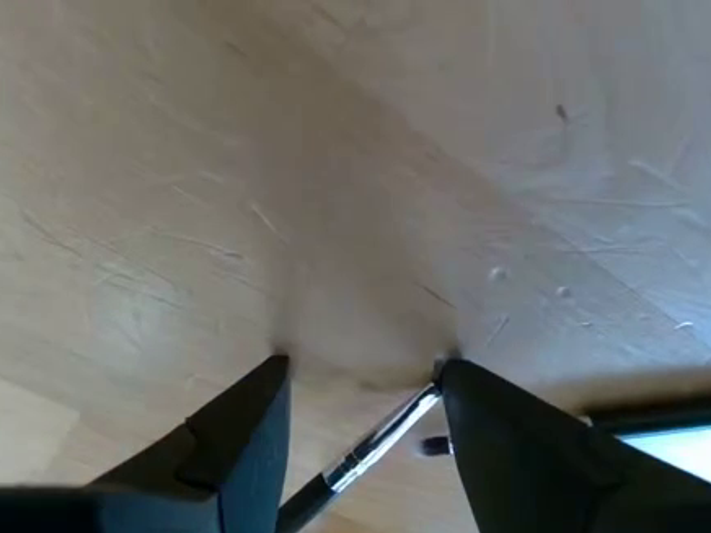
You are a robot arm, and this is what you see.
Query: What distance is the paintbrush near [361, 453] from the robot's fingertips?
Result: The fingertips are 2 cm from the paintbrush near [361, 453].
